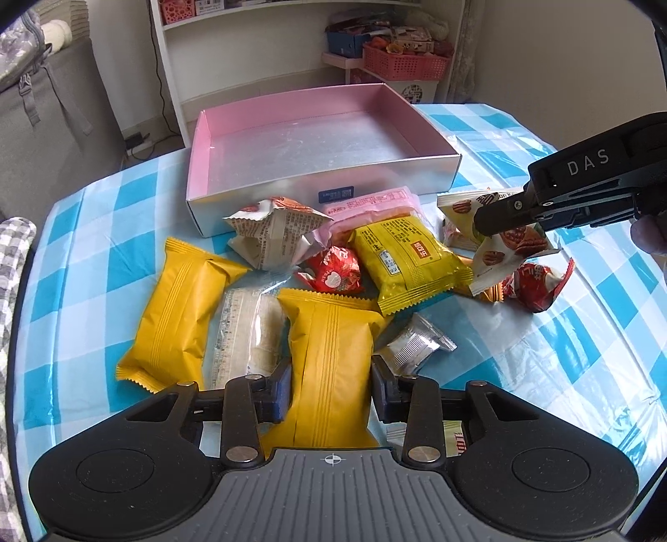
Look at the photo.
Q1. What is the distance between the point at (x=253, y=430) and the point at (x=233, y=38), measured point to point, in inches?
A1. 51

Q2. depth of the point at (x=194, y=345)
In inches, please.
A2. 7

Q3. Say whether the point at (x=133, y=211) is located less than 6.6 in from the camera that shot this. Return a boolean.
A3. False

Q4. Of the point at (x=233, y=38) and the point at (x=388, y=181), is the latter farther from the camera? Return a boolean.
A4. False

Q5. Distance from camera: which is greater, the point at (x=253, y=430) or the point at (x=586, y=373)?
A5. point at (x=586, y=373)

Q6. Could you tell me how far apart the point at (x=185, y=46) and the point at (x=388, y=181) really are, in inches?
A6. 44

